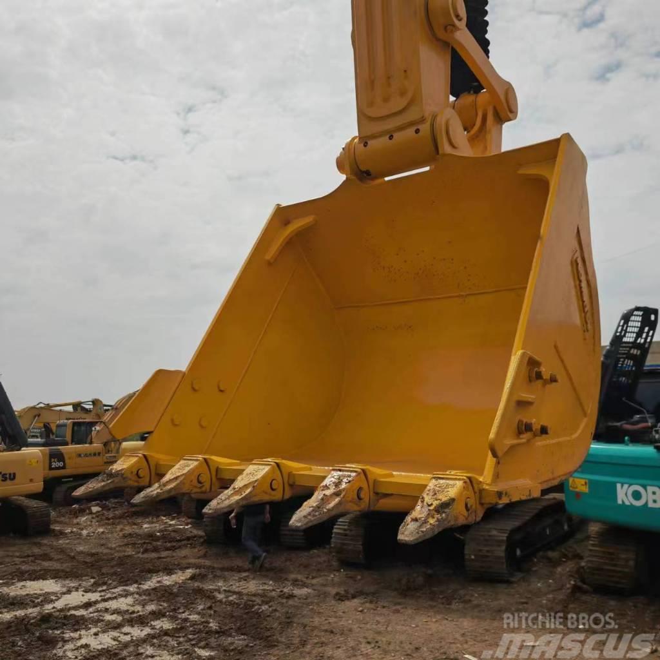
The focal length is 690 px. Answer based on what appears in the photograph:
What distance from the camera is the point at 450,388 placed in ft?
16.7

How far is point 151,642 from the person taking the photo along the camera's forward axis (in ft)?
9.90

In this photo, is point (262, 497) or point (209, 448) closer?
point (262, 497)

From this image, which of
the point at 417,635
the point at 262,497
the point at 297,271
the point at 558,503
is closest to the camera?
the point at 417,635

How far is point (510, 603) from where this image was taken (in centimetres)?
348

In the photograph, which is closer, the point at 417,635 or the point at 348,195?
the point at 417,635

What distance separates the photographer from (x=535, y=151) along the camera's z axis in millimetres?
4461

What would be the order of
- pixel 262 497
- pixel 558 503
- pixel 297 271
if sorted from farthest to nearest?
pixel 297 271 > pixel 558 503 > pixel 262 497

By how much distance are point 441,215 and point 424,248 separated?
0.99 feet

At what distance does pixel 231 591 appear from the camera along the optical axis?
3.83 metres

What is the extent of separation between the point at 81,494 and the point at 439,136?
10.5 ft

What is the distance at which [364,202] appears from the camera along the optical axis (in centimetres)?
521

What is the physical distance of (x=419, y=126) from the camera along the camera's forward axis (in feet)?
15.2

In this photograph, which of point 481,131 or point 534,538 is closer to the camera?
point 534,538

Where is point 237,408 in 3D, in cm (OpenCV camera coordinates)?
(-68, 57, 509)

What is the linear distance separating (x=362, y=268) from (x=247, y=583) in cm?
260

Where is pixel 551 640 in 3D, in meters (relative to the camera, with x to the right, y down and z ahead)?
(0.94, 1.32, 2.96)

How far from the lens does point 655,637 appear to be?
2943mm

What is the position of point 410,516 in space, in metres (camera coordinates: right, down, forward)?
(0.37, 0.85, 3.16)

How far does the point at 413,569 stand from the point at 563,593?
920 millimetres

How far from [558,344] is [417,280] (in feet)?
5.14

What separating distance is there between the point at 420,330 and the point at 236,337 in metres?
1.45

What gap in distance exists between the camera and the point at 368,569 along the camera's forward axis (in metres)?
4.25
